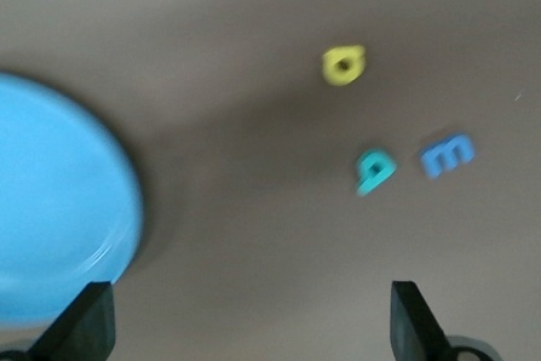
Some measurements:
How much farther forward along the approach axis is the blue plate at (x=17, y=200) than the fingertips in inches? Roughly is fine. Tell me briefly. About 7 inches.
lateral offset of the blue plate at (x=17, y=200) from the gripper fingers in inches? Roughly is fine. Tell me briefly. It comes to 7 inches to the left.
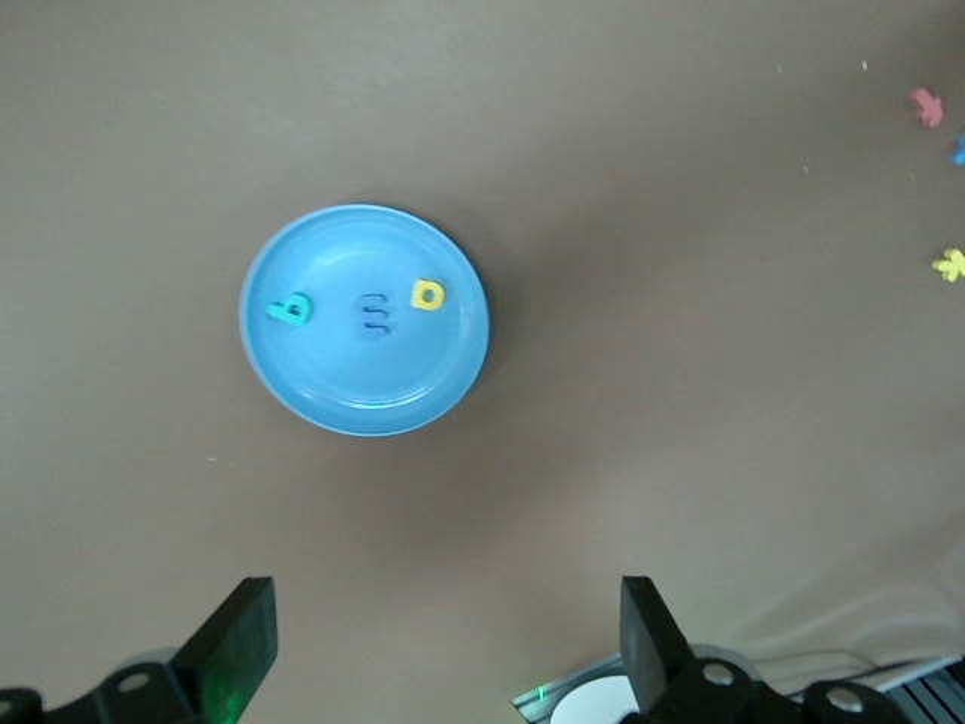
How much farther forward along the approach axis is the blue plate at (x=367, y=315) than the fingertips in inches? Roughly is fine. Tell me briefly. About 13 inches.
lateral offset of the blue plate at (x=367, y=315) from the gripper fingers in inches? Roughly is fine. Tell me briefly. It comes to 4 inches to the left.
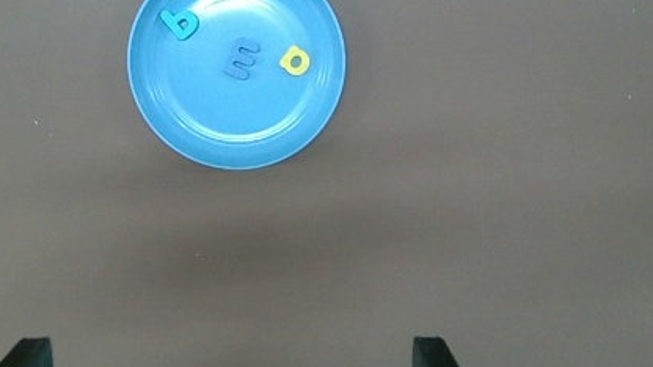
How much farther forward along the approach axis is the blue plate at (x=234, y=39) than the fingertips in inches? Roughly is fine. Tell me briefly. About 16 inches.
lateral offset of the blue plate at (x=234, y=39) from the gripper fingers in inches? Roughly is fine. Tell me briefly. It comes to 1 inch to the left.
